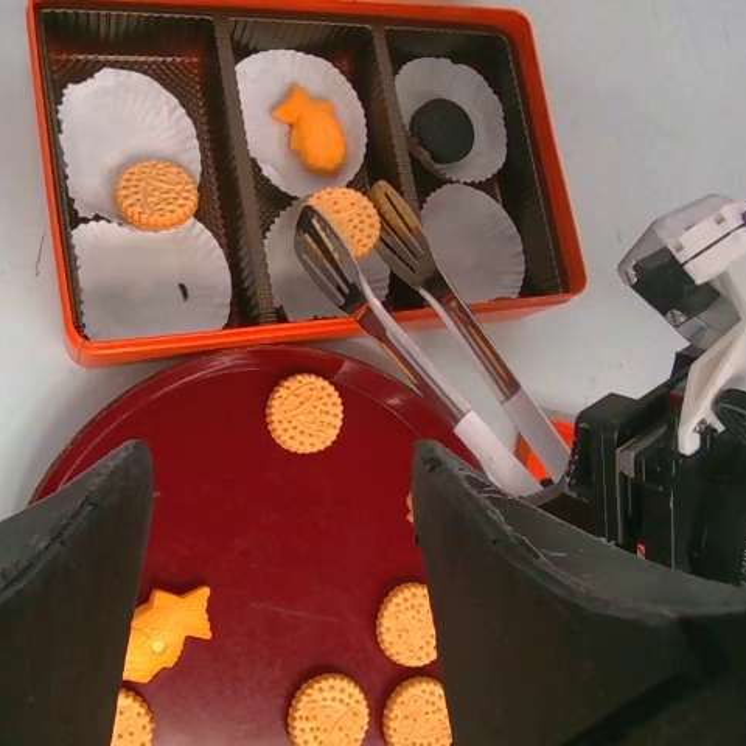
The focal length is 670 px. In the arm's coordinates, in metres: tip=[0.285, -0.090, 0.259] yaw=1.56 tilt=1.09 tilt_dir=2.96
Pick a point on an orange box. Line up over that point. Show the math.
Orange box: pixel (154, 345)
Going straight down, the gripper lands at: (152, 481)
Offset right in the picture ≈ -0.007 m
Offset up in the picture ≈ 0.067 m
Picture right, in the arm's axes = (cos(yaw), sin(yaw)) = (cos(1.56), sin(1.56)) = (0.011, 1.000)
Picture up, in the arm's axes = (-sin(yaw), cos(yaw)) = (-1.000, 0.011)
Move = offset right * picture right + offset up * picture up = -0.007 * (0.011, 1.000) + 0.067 * (-1.000, 0.011) = (-0.067, -0.006) m
Goal = tip + move = (0.285, -0.090) + (-0.067, -0.006) = (0.218, -0.096) m
Distance to move = sqrt((-0.067)^2 + (-0.006)^2) = 0.067 m
Lined up to begin with (within 0.02 m)? 0.067 >= 0.02, so no
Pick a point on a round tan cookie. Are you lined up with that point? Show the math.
Round tan cookie: pixel (156, 195)
Going straight down, the gripper lands at: (152, 481)
Offset right in the picture ≈ -0.006 m
Offset up in the picture ≈ 0.163 m
Picture right, in the arm's axes = (cos(yaw), sin(yaw)) = (cos(1.56), sin(1.56)) = (0.011, 1.000)
Picture up, in the arm's axes = (-sin(yaw), cos(yaw)) = (-1.000, 0.011)
Move = offset right * picture right + offset up * picture up = -0.006 * (0.011, 1.000) + 0.163 * (-1.000, 0.011) = (-0.163, -0.004) m
Goal = tip + move = (0.285, -0.090) + (-0.163, -0.004) = (0.122, -0.094) m
Distance to move = sqrt((-0.163)^2 + (-0.004)^2) = 0.163 m
Lined up (within 0.02 m)? 0.163 >= 0.02, so no
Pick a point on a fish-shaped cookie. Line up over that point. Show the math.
Fish-shaped cookie: pixel (311, 128)
Going straight down, the gripper lands at: (152, 481)
Offset right in the picture ≈ 0.091 m
Offset up in the picture ≈ 0.224 m
Picture right, in the arm's axes = (cos(yaw), sin(yaw)) = (cos(1.56), sin(1.56)) = (0.011, 1.000)
Picture up, in the arm's axes = (-sin(yaw), cos(yaw)) = (-1.000, 0.011)
Move = offset right * picture right + offset up * picture up = 0.091 * (0.011, 1.000) + 0.224 * (-1.000, 0.011) = (-0.223, 0.093) m
Goal = tip + move = (0.285, -0.090) + (-0.223, 0.093) = (0.062, 0.003) m
Distance to move = sqrt((-0.223)^2 + 0.093^2) = 0.242 m
Lined up to begin with (within 0.02 m)? 0.242 >= 0.02, so no
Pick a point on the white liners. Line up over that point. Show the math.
White liners: pixel (123, 109)
Going straight down, the gripper lands at: (152, 481)
Offset right in the picture ≈ -0.026 m
Offset up in the picture ≈ 0.222 m
Picture right, in the arm's axes = (cos(yaw), sin(yaw)) = (cos(1.56), sin(1.56)) = (0.011, 1.000)
Picture up, in the arm's axes = (-sin(yaw), cos(yaw)) = (-1.000, 0.011)
Move = offset right * picture right + offset up * picture up = -0.026 * (0.011, 1.000) + 0.222 * (-1.000, 0.011) = (-0.222, -0.024) m
Goal = tip + move = (0.285, -0.090) + (-0.222, -0.024) = (0.063, -0.114) m
Distance to move = sqrt((-0.222)^2 + (-0.024)^2) = 0.223 m
Lined up to begin with (within 0.02 m)? 0.223 >= 0.02, so no
